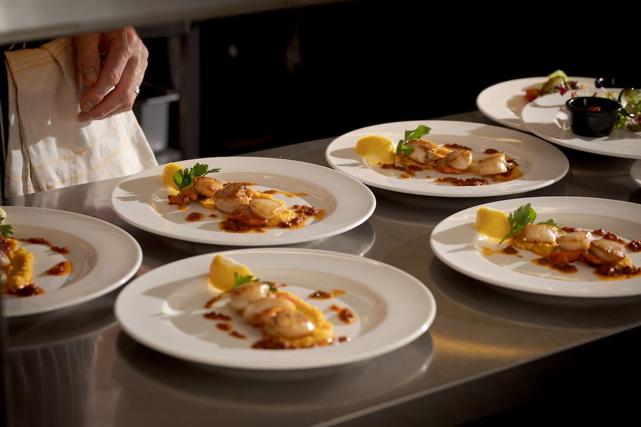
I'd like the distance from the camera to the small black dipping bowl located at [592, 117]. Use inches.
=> The distance between the lens and the small black dipping bowl located at [592, 117] is 56.2in.
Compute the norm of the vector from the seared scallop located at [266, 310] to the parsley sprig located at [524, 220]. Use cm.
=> The seared scallop located at [266, 310] and the parsley sprig located at [524, 220] are 32.7cm apart.
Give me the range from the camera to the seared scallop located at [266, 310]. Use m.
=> The seared scallop located at [266, 310] has a depth from the camera of 0.966m.
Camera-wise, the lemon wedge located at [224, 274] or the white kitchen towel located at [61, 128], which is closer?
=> The nearer to the camera, of the lemon wedge located at [224, 274] and the white kitchen towel located at [61, 128], is the lemon wedge.
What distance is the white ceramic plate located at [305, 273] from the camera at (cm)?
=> The white ceramic plate located at [305, 273] appears at a camera distance of 105.7cm.
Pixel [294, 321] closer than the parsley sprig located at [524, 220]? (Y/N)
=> Y
